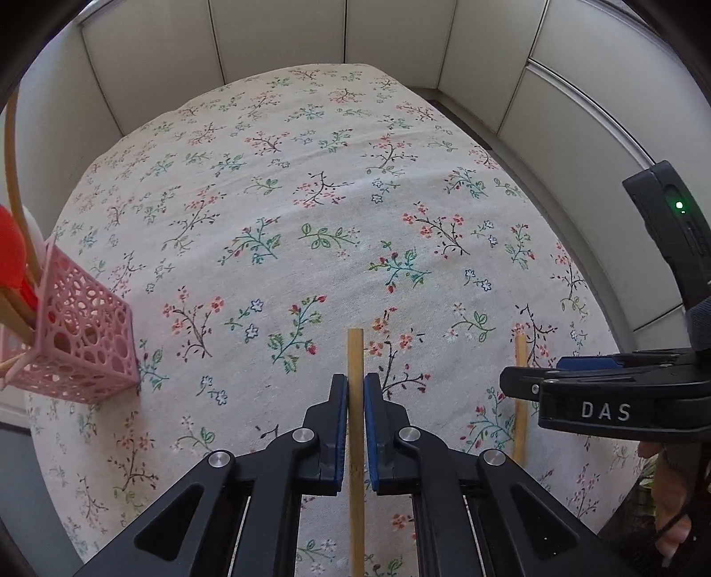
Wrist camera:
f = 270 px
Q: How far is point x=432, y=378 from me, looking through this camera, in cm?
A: around 16.5 centimetres
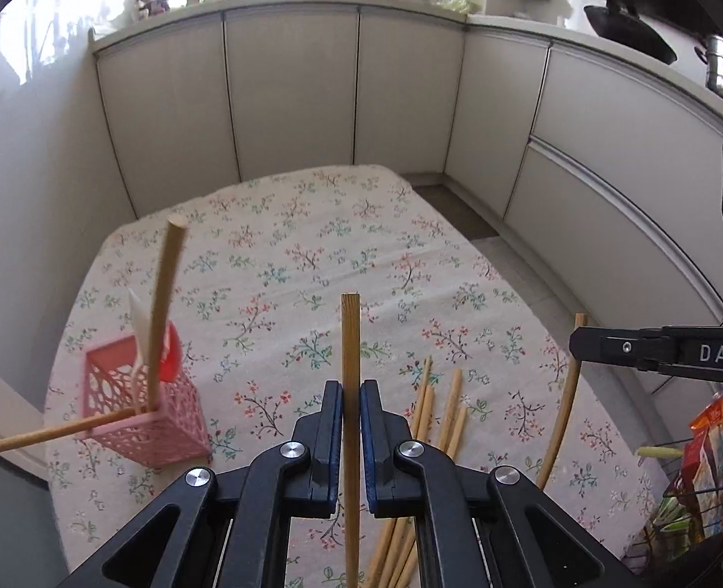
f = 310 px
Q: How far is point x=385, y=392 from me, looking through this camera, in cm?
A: around 27.5 centimetres
